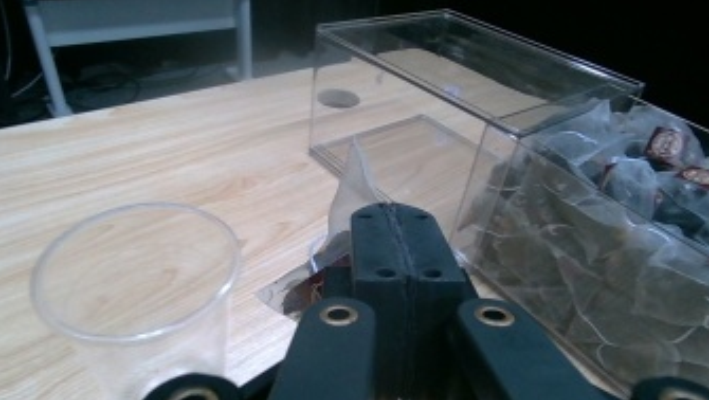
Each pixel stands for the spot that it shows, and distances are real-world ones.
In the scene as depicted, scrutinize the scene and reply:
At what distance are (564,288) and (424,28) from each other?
0.873 ft

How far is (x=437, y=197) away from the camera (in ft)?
1.005

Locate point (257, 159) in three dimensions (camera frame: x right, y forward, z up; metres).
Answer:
(-0.084, 0.395, 0.034)

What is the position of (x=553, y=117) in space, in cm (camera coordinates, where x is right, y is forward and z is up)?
(11.4, 26.7, 4.7)

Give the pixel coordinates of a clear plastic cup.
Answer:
(138, 280)

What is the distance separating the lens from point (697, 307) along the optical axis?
0.678 ft

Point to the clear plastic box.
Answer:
(485, 89)

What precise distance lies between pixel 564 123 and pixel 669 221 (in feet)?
0.254

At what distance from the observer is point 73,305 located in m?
0.164

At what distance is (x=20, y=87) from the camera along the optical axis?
155.4 cm

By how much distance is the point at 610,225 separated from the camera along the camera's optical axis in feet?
0.745

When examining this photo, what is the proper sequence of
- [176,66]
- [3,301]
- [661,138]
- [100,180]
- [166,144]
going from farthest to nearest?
[176,66] → [166,144] → [100,180] → [661,138] → [3,301]

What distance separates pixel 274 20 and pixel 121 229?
212.3 cm

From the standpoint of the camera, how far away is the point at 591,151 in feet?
0.808

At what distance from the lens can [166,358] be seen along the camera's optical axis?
0.154m

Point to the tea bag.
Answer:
(350, 195)

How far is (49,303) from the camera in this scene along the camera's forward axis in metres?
0.149

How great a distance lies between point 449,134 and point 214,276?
0.541ft

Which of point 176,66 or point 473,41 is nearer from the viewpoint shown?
point 473,41

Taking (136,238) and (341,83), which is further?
(341,83)
